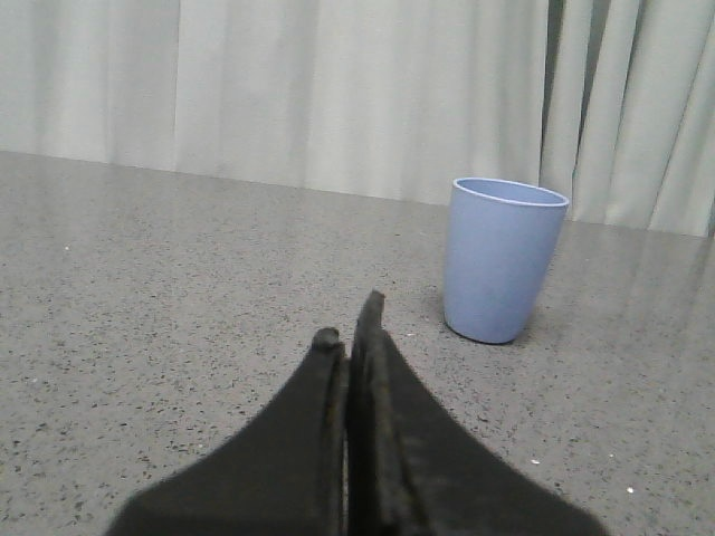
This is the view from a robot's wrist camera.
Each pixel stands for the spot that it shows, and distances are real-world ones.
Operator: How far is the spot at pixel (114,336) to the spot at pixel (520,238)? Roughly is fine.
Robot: 257 millimeters
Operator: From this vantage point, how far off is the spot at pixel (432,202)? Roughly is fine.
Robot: 807 millimeters
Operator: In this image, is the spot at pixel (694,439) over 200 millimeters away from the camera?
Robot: Yes
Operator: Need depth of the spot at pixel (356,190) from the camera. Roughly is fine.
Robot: 800 millimeters
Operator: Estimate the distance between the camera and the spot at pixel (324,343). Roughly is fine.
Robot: 113 millimeters
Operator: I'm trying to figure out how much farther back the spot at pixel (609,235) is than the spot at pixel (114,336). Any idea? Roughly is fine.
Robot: 432 millimeters
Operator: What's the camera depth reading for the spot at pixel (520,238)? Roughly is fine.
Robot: 350 millimeters
